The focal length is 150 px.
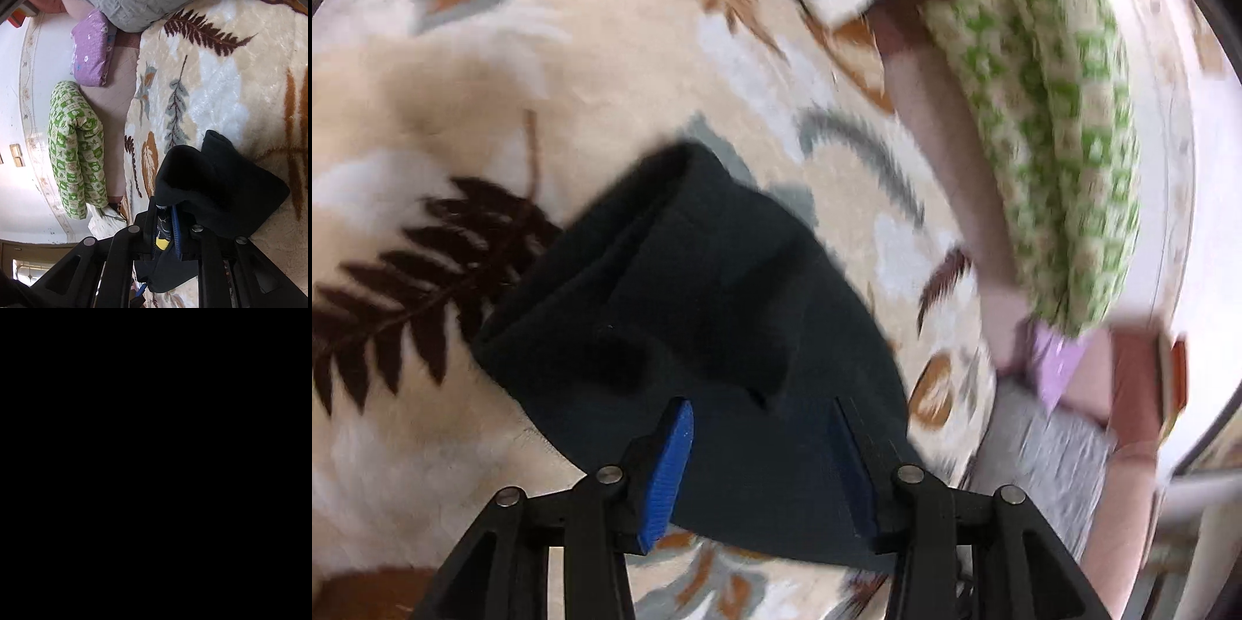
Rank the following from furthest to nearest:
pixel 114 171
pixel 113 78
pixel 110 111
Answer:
pixel 114 171, pixel 110 111, pixel 113 78

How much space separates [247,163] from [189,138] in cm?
9.5

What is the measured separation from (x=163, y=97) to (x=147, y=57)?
15.8 centimetres

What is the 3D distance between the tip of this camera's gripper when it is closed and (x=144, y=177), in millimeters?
235

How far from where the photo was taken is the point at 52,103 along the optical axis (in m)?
0.435

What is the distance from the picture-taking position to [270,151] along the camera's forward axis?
0.266 ft

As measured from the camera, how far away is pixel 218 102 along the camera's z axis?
0.129 m

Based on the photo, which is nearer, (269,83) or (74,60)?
(269,83)

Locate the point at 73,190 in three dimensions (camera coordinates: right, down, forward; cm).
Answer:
(-29.2, 12.6, 45.5)

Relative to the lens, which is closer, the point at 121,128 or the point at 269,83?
the point at 269,83

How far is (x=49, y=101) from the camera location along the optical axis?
581mm

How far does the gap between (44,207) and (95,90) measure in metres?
1.098

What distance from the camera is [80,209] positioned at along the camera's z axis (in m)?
0.517

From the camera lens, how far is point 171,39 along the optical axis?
192 mm

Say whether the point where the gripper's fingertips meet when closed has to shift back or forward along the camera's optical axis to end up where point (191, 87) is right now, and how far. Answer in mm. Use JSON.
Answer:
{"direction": "forward", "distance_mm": 38}

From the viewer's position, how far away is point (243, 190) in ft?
0.311

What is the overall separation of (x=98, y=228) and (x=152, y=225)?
78.8 centimetres

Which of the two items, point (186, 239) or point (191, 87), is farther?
point (191, 87)

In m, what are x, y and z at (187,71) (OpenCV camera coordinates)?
(0.043, -0.110, 0.169)

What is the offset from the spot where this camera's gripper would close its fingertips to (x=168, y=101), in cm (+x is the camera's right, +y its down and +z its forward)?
(1.5, -12.9, 9.3)

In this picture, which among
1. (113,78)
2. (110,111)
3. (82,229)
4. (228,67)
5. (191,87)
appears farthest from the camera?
(82,229)

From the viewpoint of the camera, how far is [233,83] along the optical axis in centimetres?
10.8

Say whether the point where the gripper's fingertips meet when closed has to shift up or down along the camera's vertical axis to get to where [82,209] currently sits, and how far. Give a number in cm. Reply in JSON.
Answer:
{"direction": "down", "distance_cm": 18.2}

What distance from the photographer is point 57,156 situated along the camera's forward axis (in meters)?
0.379

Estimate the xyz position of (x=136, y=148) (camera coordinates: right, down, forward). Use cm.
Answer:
(-5.3, -1.6, 43.3)

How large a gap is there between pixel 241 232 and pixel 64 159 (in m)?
0.454

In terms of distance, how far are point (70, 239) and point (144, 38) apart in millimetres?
1706
